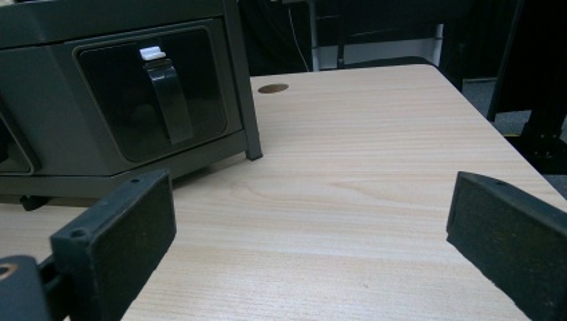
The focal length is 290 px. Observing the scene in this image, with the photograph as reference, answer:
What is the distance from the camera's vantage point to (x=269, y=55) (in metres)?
2.187

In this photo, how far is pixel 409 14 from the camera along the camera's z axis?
0.963 metres

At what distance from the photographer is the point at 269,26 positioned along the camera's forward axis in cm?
207.3

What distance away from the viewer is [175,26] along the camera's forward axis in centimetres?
22.3

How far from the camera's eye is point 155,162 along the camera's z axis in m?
0.258

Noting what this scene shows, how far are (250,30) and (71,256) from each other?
2.285 metres

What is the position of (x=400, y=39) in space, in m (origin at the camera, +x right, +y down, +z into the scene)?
(0.726, -0.751, 1.776)

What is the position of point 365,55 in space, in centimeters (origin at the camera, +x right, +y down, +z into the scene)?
(53.5, -68.1, 186.0)

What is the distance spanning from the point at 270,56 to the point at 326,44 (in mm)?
475

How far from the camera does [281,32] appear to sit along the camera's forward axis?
6.819 ft

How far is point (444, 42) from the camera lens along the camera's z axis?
5.621ft

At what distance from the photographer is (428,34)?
1.736 metres

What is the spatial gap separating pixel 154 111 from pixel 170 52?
4.9 cm
